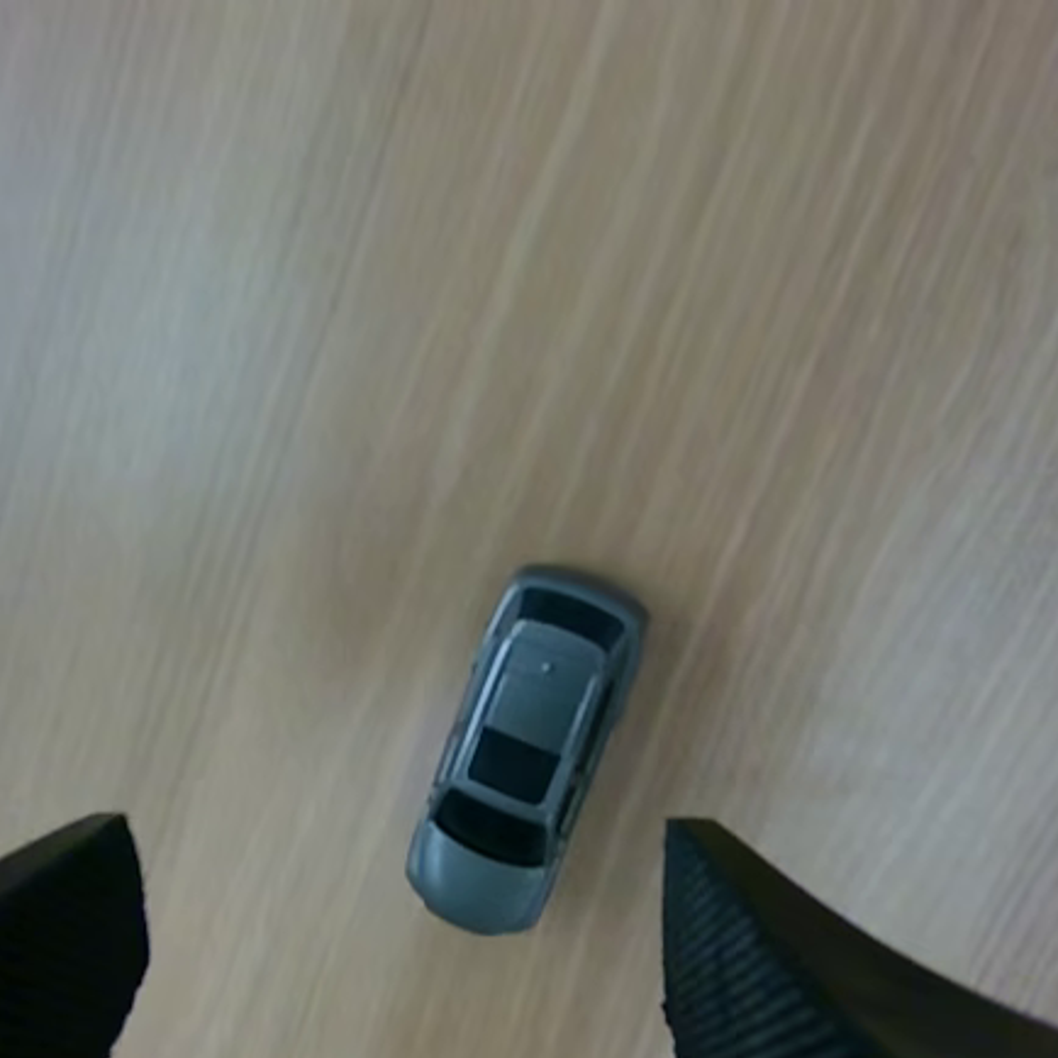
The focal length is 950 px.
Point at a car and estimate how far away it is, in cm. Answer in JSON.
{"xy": [554, 671], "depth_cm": 15.6}
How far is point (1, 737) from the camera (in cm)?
19.2
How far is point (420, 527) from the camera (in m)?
0.175
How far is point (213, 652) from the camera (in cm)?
18.3
